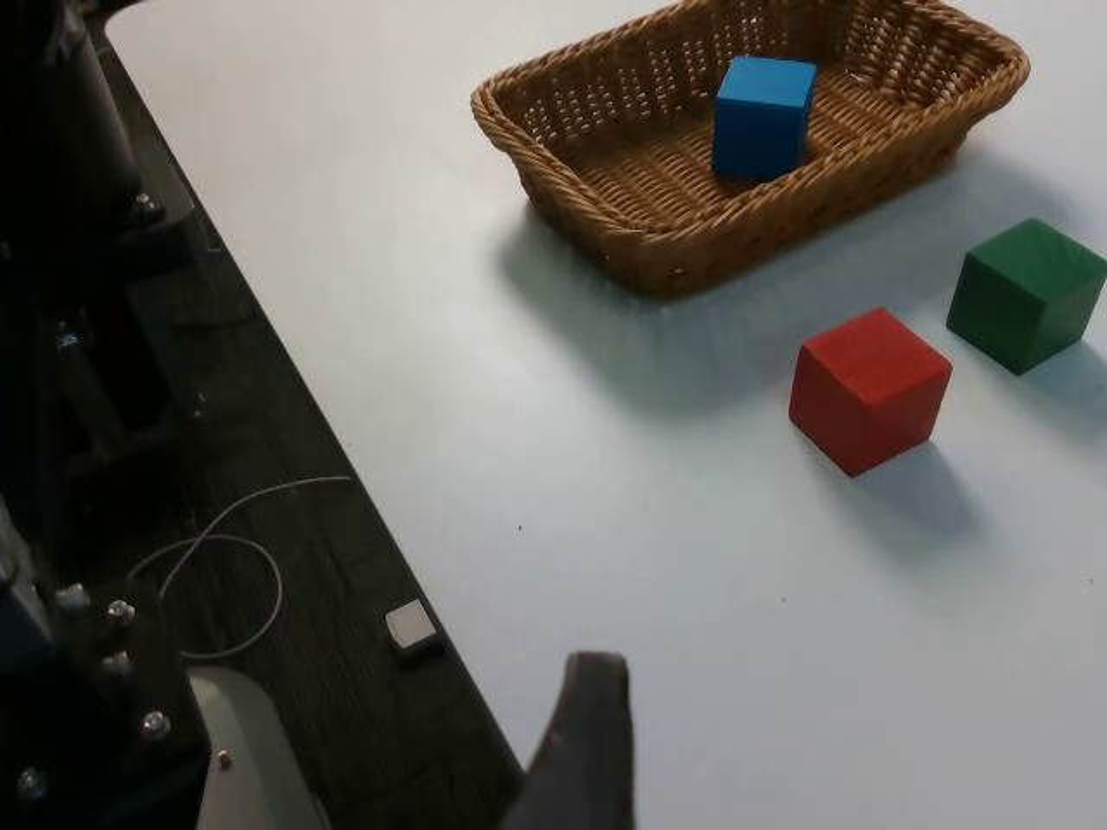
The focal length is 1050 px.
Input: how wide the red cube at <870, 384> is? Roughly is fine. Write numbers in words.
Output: Seventy-five millimetres
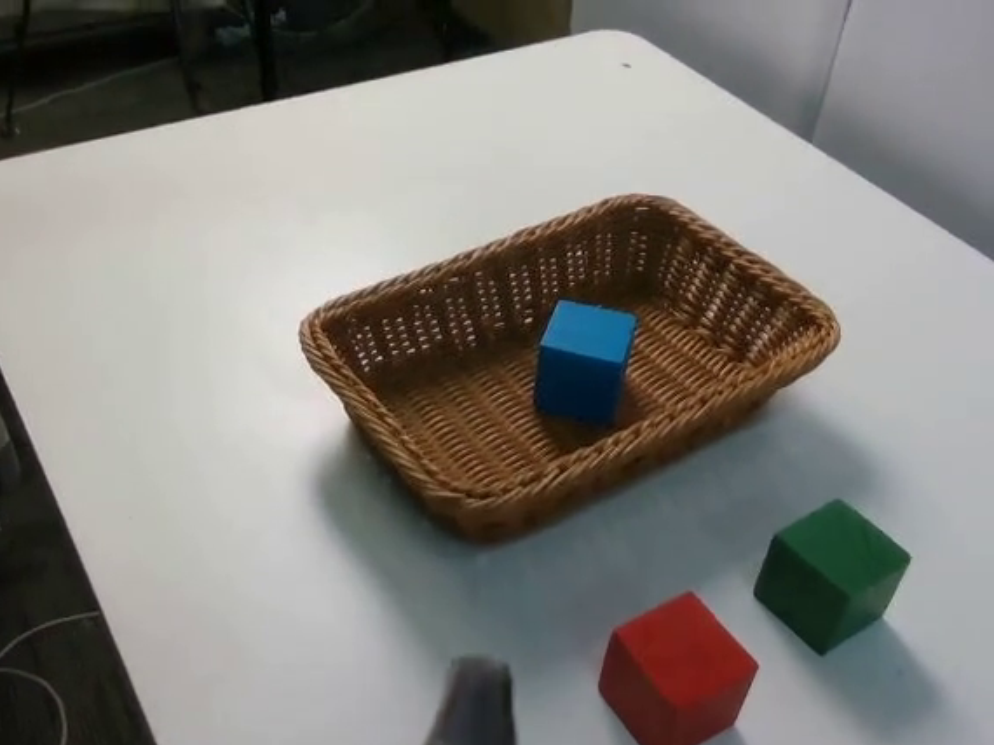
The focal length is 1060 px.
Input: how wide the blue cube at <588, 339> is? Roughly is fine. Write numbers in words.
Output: Fifty-one millimetres
